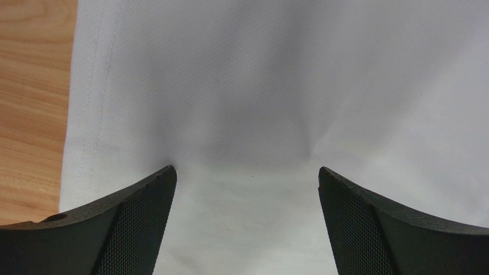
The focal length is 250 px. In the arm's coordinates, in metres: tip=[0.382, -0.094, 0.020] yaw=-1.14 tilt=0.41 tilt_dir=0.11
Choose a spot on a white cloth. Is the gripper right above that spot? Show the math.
White cloth: at (252, 91)
Where the gripper would land: (244, 161)
Offset right in the picture: about 0.004 m
Offset up in the picture: about 0.047 m
Picture right, in the arm's axes = (cos(yaw), sin(yaw)) = (cos(-1.14), sin(-1.14)) = (0.418, -0.909)
Picture up, in the arm's axes = (-sin(yaw), cos(yaw)) = (0.909, 0.418)
Move = offset right * picture right + offset up * picture up = 0.004 * (0.418, -0.909) + 0.047 * (0.909, 0.418) = (0.044, 0.016) m
Goal = tip + move = (0.382, -0.094) + (0.044, 0.016) = (0.426, -0.078) m
Distance to move = sqrt(0.044^2 + 0.016^2) = 0.047 m
Lined up (within 0.02 m)? 0.047 >= 0.02, so no
